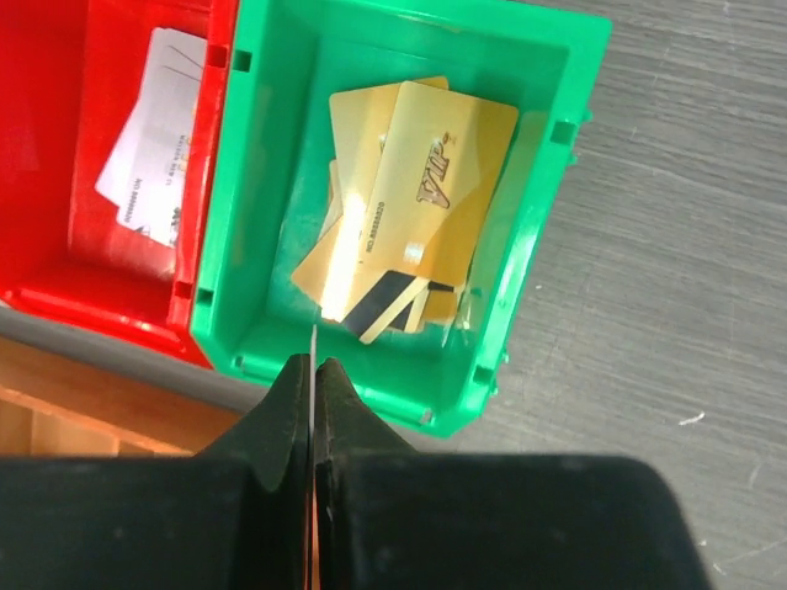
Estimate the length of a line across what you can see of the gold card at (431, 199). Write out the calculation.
Real size ≈ 8.4 cm
Edges: (411, 274), (460, 93)
Apparent size = √((460 - 411)² + (274 - 93)²) = 188 px
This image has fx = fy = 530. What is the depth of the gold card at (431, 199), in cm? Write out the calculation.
Depth = focal length × real size / apparent size = 530 × 8.4 / 188 = 23.7 cm
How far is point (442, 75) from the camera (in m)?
0.235
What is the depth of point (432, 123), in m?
0.238
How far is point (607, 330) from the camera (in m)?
0.260
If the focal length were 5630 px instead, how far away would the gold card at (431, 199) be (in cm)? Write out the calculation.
Depth = focal length × real size / apparent size = 5630 × 8.4 / 188 = 251.6 cm
